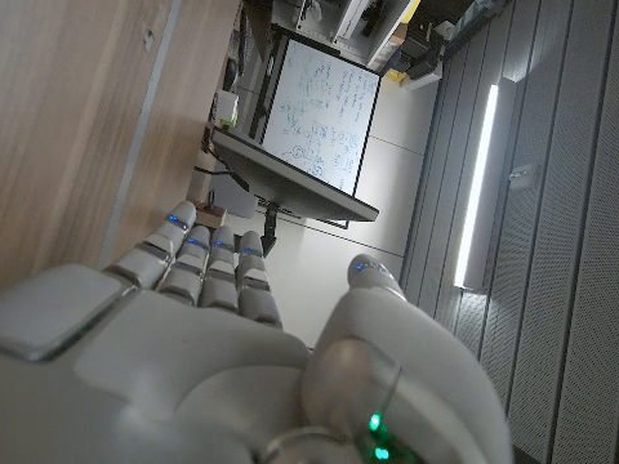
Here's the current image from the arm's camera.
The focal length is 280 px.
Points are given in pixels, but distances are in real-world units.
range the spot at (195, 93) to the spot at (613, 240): 1.7 m.
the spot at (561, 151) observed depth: 1.6 m.
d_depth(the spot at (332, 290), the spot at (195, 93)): 2.0 m.
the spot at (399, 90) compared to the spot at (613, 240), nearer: The spot at (613, 240).
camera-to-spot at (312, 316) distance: 2.3 m.
